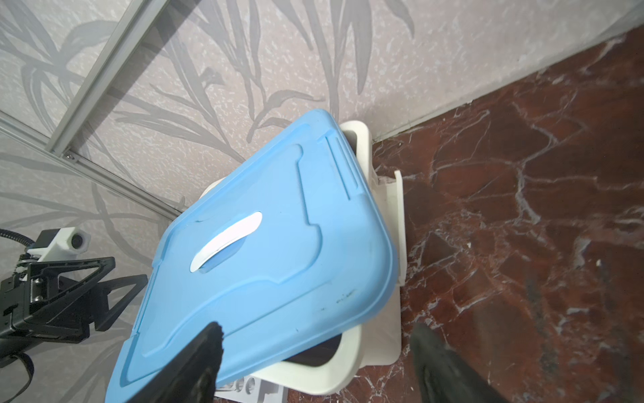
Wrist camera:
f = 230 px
forward gap from the fingertips along the approach axis to the white handle at (245, 227)	0.156 m
lateral move to align with the white handle at (245, 227)	left by 0.075 m
gripper advance needed to reach the blue lid at (298, 274)	0.073 m
